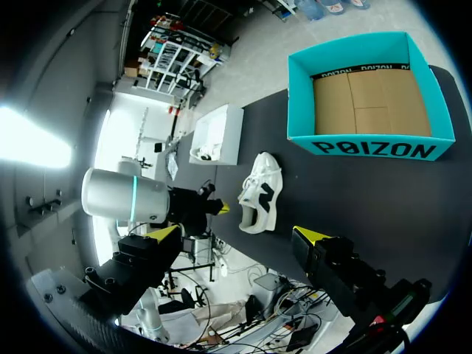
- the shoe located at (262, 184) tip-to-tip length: 28 cm
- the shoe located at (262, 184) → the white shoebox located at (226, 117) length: 38 cm
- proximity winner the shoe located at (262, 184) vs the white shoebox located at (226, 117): The shoe
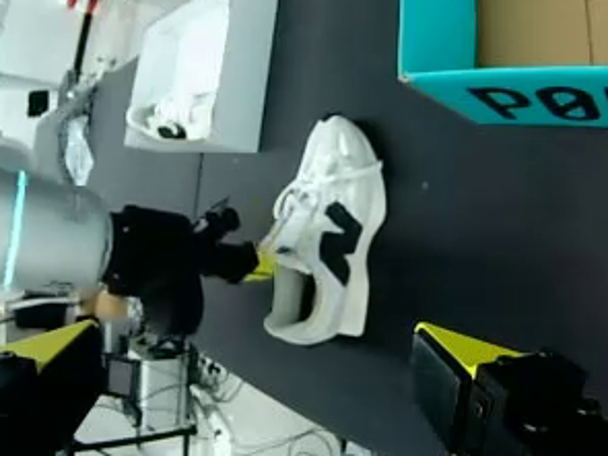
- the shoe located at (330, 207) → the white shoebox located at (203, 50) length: 55 cm
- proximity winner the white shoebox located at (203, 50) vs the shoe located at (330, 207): The shoe
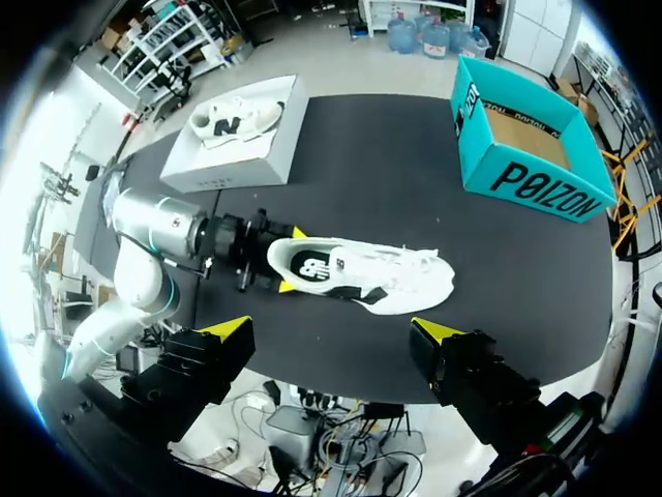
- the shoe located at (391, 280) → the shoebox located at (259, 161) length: 31 cm
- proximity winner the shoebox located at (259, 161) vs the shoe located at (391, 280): The shoe
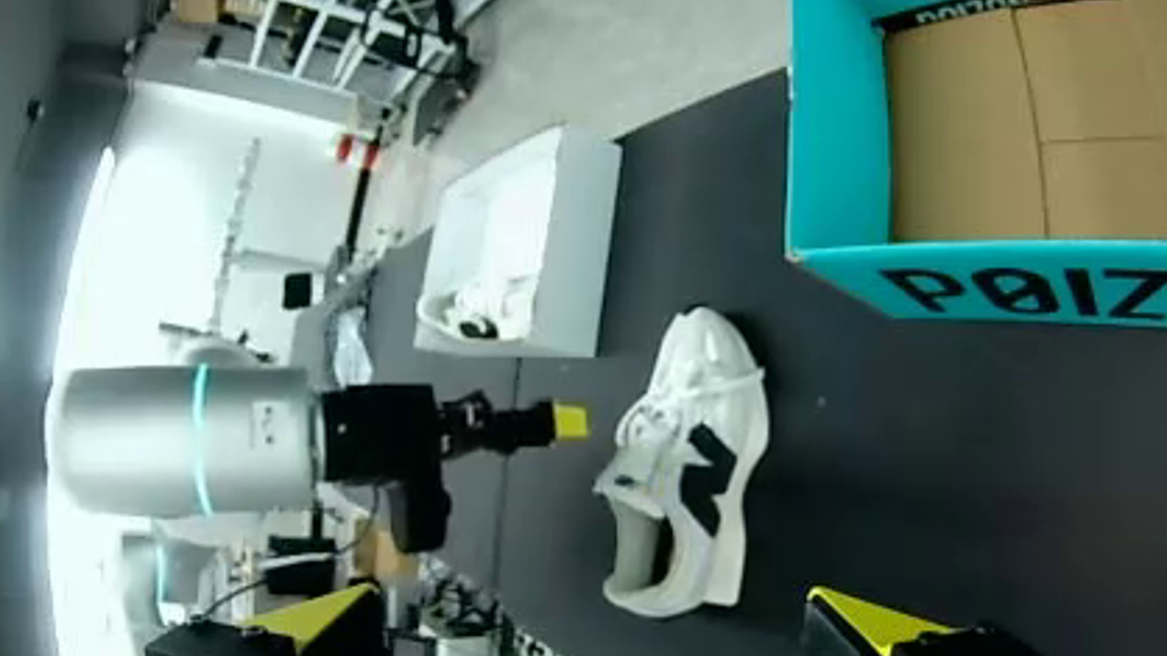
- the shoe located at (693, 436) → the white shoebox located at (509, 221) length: 59 cm
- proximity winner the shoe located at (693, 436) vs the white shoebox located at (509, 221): The shoe
